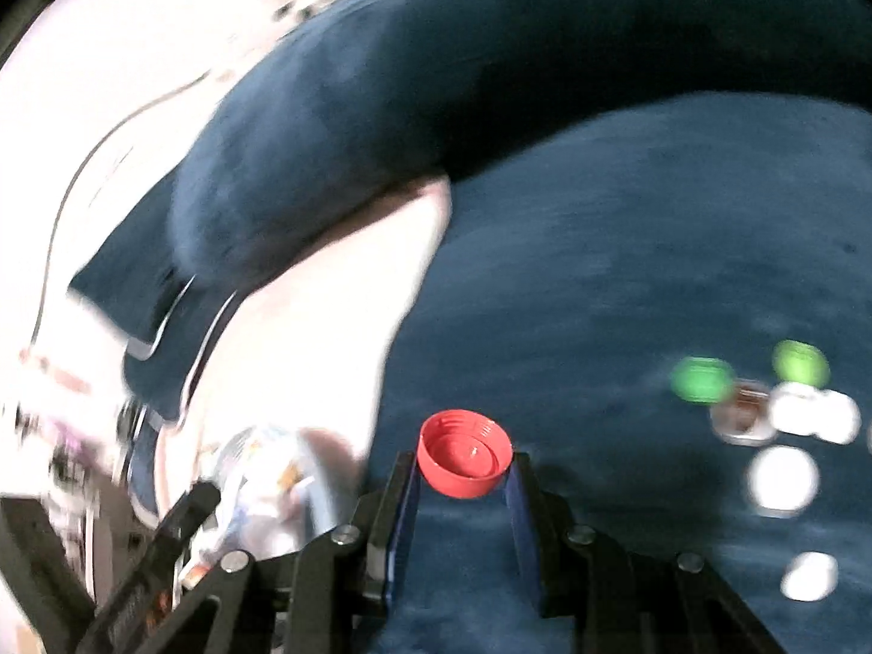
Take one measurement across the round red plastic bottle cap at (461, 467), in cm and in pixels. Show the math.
True size ~ 3.0 cm
Endpoints: (456, 498), (472, 412)
Size in the image = sqrt((472 - 456)**2 + (498 - 412)**2) = 87 px
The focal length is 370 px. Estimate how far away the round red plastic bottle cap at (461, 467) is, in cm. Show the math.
Depth = focal length * true size / size in the image = 370 * 3.0 / 87 = 12.8 cm
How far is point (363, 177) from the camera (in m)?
0.390
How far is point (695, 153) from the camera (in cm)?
26.4
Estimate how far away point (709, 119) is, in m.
0.264
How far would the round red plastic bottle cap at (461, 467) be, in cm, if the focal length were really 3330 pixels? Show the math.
Depth = focal length * true size / size in the image = 3330 * 3.0 / 87 = 114.8 cm
